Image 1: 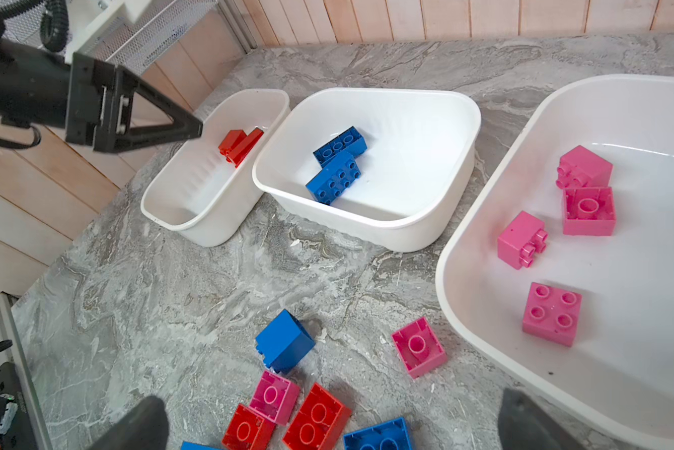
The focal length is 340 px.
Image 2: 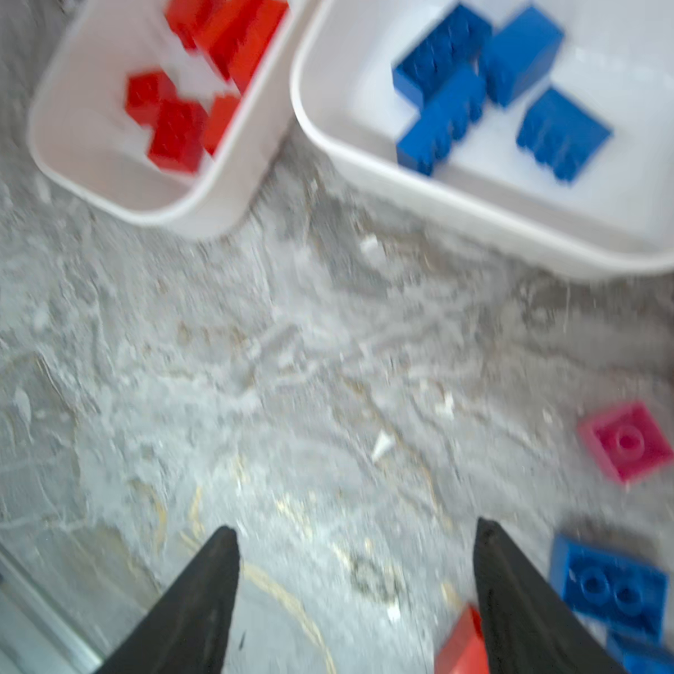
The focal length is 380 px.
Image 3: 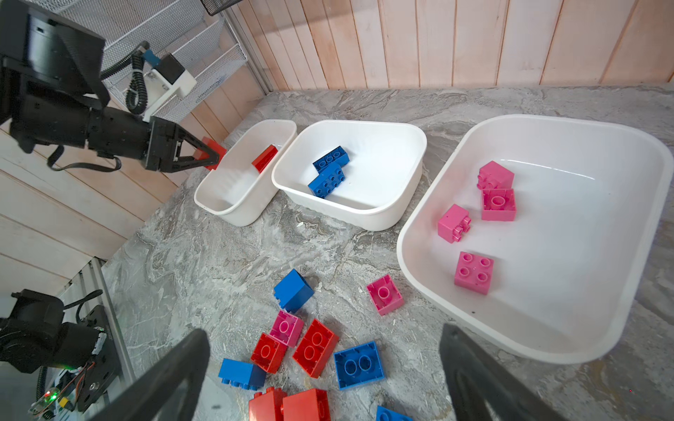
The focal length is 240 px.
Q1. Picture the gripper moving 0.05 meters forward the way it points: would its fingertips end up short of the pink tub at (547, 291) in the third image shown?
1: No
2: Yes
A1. 2

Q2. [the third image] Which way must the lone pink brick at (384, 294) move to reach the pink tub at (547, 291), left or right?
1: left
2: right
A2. 2

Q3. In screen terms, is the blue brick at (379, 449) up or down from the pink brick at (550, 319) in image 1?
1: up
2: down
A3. 2

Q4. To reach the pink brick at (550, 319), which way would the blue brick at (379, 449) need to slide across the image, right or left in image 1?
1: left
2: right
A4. 2

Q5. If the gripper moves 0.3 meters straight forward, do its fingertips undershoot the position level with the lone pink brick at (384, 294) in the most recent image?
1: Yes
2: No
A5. 2

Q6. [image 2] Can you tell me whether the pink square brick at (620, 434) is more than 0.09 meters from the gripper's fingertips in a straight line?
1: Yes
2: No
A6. 1

